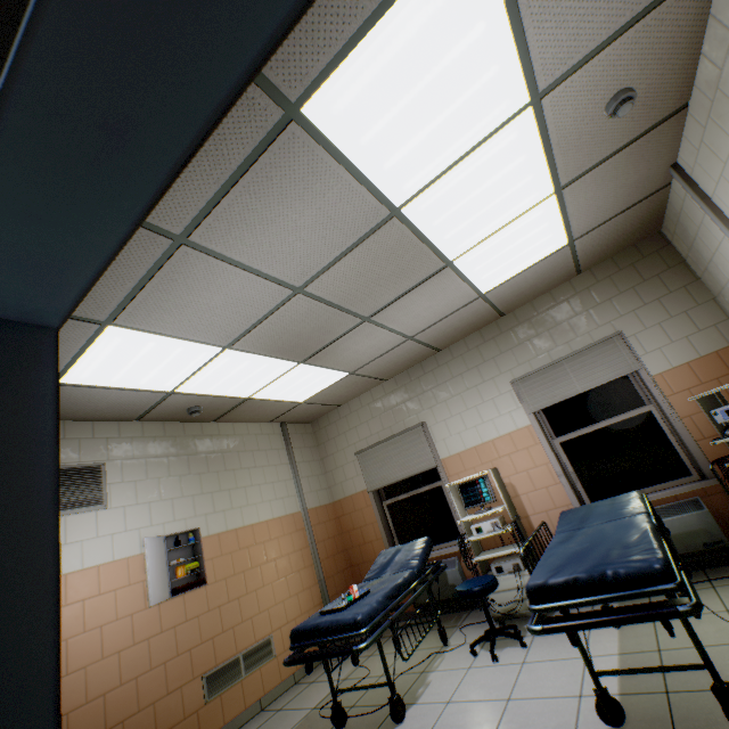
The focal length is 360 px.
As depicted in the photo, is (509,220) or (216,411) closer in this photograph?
(509,220)

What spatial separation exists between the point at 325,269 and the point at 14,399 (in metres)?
2.38

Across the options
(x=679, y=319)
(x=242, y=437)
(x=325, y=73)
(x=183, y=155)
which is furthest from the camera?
(x=242, y=437)

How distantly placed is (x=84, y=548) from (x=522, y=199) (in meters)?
4.91

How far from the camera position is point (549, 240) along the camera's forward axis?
3.58m

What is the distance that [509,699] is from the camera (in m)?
2.62

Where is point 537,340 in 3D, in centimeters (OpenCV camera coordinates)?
(224, -32, 473)

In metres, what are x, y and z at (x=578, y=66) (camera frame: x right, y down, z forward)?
(1.18, -1.65, 2.02)

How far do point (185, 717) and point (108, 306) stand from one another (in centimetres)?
377

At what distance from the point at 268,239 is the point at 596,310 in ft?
13.0

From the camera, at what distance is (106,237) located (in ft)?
2.14

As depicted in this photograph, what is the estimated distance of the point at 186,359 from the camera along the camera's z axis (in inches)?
135

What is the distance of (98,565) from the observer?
134 inches

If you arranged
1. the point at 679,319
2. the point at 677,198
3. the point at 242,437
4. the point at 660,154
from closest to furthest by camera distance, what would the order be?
the point at 660,154, the point at 677,198, the point at 679,319, the point at 242,437

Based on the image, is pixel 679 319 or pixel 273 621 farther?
pixel 273 621

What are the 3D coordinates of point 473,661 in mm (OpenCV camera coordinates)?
(1001, 2730, 3354)

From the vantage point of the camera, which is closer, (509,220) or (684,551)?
(509,220)

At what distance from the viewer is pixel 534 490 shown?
4.50 metres

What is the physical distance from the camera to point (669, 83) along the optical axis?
2309 mm

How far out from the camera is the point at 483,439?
4934mm

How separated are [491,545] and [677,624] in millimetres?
2059

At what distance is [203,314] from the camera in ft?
9.54

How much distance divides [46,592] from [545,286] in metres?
4.98
